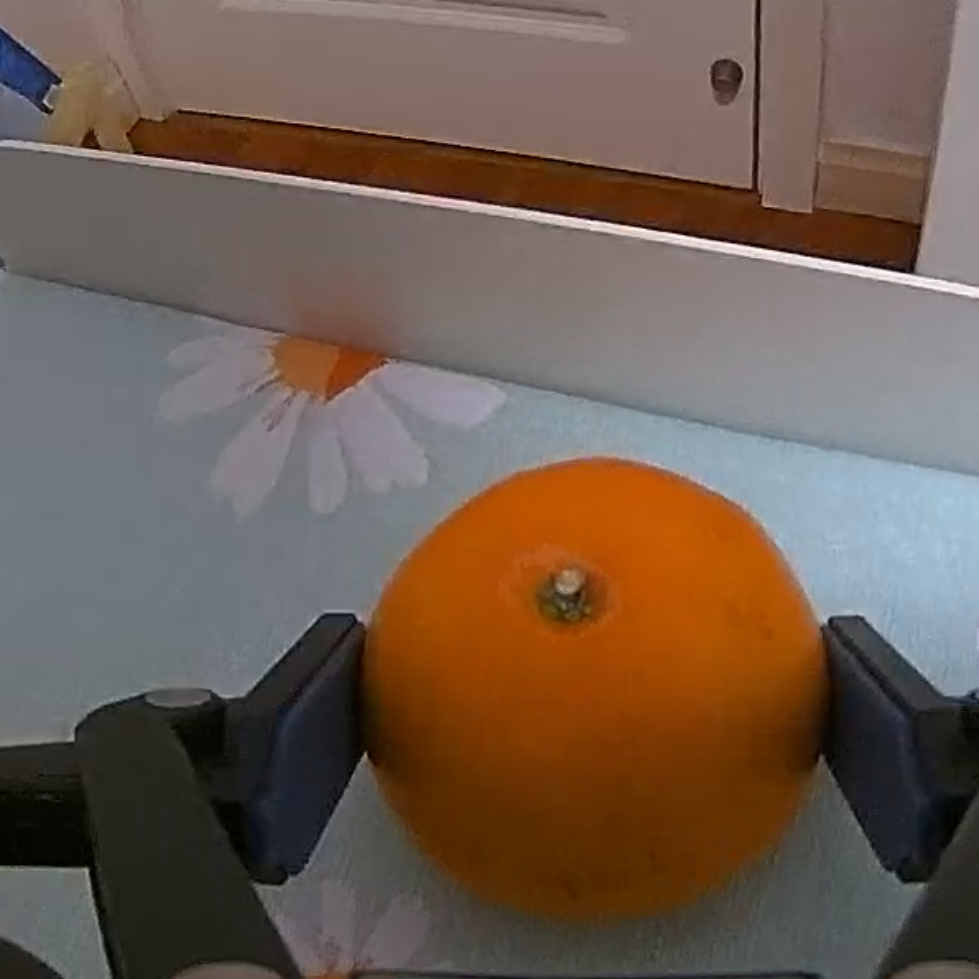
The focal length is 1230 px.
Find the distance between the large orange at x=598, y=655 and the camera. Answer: roughly 12.5 cm
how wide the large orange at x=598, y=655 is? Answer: roughly 5.1 cm
